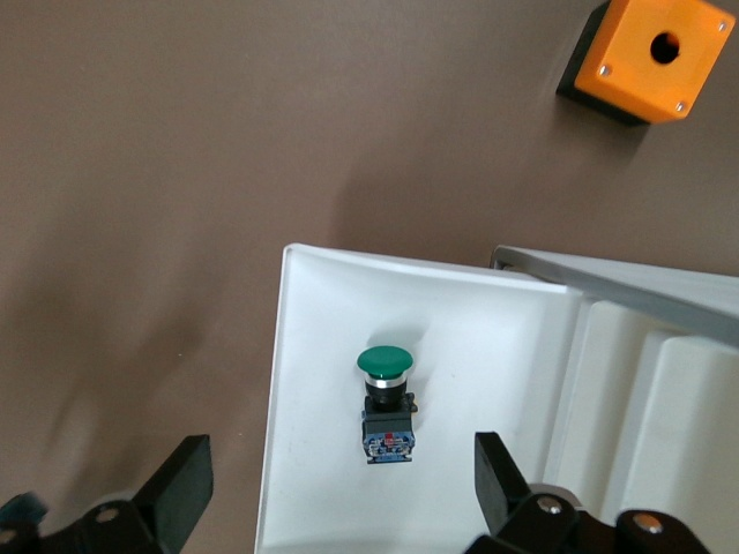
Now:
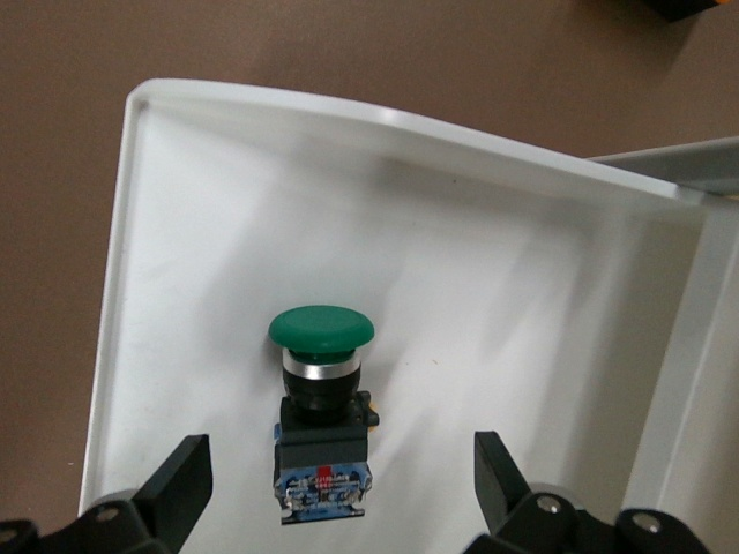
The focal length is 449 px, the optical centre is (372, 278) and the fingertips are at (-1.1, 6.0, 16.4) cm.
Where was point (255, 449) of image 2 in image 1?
[352, 423]
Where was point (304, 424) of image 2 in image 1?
[377, 410]
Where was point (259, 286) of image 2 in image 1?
[351, 337]
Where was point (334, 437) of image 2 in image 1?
[393, 417]
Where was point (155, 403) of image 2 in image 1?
[298, 399]
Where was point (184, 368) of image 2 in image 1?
[313, 380]
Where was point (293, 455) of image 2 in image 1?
[372, 427]
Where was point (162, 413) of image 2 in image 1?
[302, 404]
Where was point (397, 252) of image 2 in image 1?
[428, 315]
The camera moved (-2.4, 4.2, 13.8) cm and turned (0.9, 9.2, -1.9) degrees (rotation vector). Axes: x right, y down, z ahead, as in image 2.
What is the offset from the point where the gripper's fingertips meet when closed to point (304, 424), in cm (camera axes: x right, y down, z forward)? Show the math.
Same point in image 1: (377, 410)
Lens distortion: small
Corrected for the turn = (377, 410) rotated by (-0.9, -9.2, 1.9) degrees = (300, 418)
Shift in y = 418 − 424 = -6 px, too small to triangulate
Estimated depth ≈ 16.4 cm
Right of the camera = (x − centre x) × depth / focal length = (304 − 372) × 16.4 / 449 = -2.5 cm
Down from the camera = (y − centre y) × depth / focal length = (424 − 278) × 16.4 / 449 = 5.3 cm
From the fingertips = (right, down, depth) − fingertips = (-2.5, 5.3, 16.4) − (-1.1, 6.0, 16.4) = (-1.4, -0.7, 0.0) cm
Is that point where the fingertips would close? yes
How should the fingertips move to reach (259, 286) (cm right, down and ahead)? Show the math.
Same point in image 1: (351, 337)
Lens distortion: small
Corrected for the turn = (351, 337) rotated by (-0.9, -9.2, 1.9) degrees = (275, 344)
Shift in y = 344 − 286 = 58 px
Pixels from centre = 344 − 278 = 66 px
Depth = (focal length × move down − pixels from centre × move ahead) / shift = (449 × 4.2 − 66 × 13.8) / 58 = (1885.8 − 910.8) / 58 = 975 / 58 = 16.8 cm
Right of the camera = (x − centre x) × depth / focal length = (259 − 372) × 16.8 / 449 = -4.2 cm
Down from the camera = (y − centre y) × depth / focal length = (286 − 278) × 16.8 / 449 = 0.3 cm
From the fingertips = (right, down, depth) − fingertips = (-4.2, 0.3, 16.8) − (-1.1, 6.0, 16.4) = (-3.1, -5.7, 0.4) cm
Is that point where the fingertips would close? no
